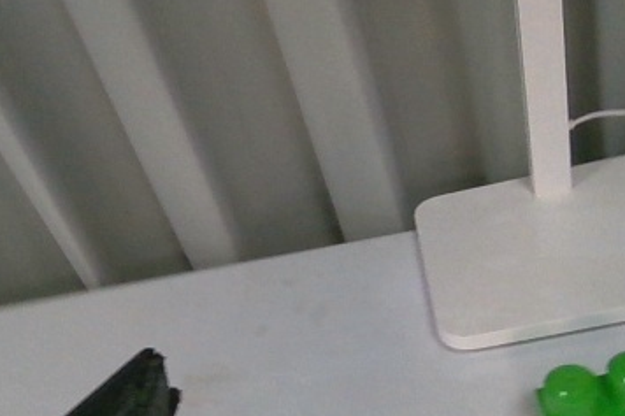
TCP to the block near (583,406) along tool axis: 179 millimeters
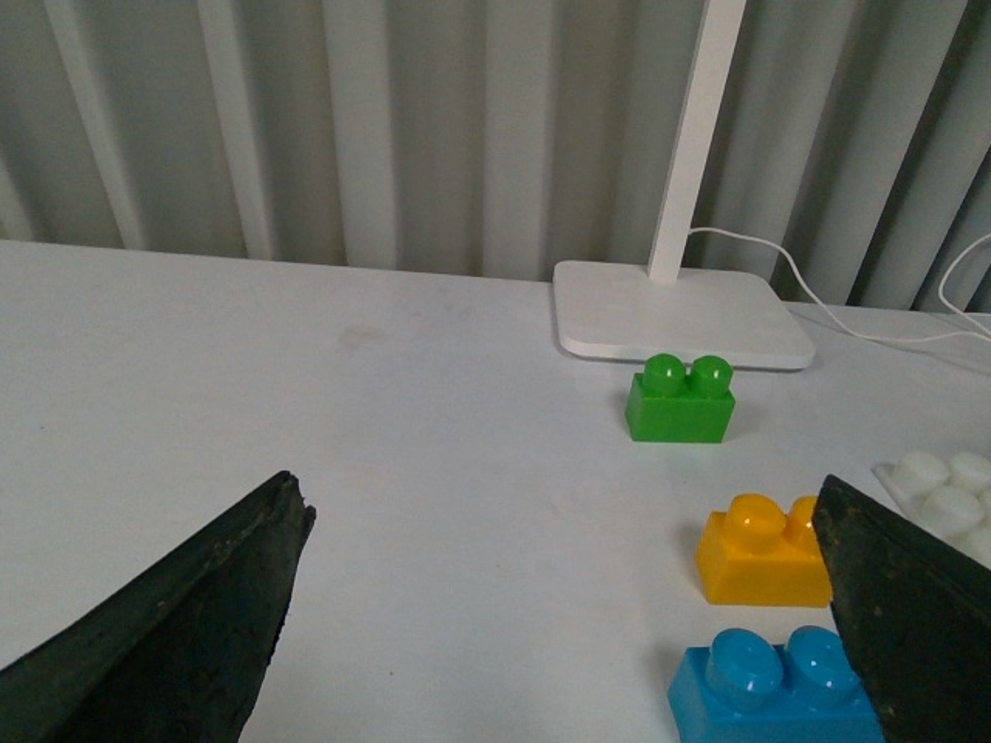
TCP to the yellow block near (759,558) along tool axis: 138 millimeters
